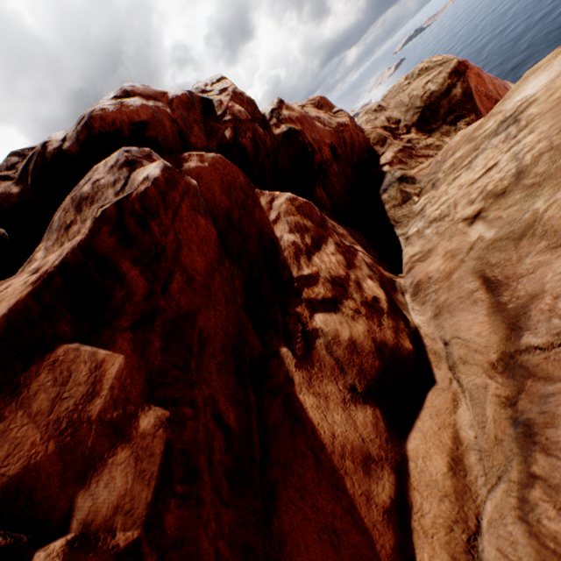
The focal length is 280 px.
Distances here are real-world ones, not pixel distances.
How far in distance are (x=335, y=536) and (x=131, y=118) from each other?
1108 cm

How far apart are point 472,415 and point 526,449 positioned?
1.48 m

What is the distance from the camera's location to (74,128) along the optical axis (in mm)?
8289

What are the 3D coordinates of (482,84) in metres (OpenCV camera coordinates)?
(12.32, -11.95, 17.11)

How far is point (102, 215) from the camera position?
17.1 ft

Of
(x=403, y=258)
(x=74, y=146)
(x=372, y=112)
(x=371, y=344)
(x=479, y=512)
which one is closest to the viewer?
(x=479, y=512)

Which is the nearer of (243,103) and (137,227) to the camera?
(137,227)

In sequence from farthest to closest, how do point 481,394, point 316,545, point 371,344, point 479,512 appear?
1. point 371,344
2. point 481,394
3. point 479,512
4. point 316,545

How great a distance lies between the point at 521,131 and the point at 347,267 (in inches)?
240

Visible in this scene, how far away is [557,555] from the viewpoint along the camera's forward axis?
10.2 ft

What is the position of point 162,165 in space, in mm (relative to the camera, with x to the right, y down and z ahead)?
(-2624, -2565, 6242)

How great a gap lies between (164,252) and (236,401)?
10.7 ft

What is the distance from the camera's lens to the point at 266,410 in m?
5.50

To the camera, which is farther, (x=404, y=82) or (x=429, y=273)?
(x=404, y=82)

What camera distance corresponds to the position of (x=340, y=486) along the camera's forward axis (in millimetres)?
4688

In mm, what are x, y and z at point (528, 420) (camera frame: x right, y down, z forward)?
(3790, 2140, 4293)

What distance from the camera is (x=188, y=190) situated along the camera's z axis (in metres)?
6.47

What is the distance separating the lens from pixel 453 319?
7.13m

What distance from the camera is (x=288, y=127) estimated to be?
13.0 meters

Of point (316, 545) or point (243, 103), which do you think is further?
point (243, 103)

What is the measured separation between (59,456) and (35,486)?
30 cm

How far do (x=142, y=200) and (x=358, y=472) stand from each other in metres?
6.49

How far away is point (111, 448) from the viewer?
3.37 meters
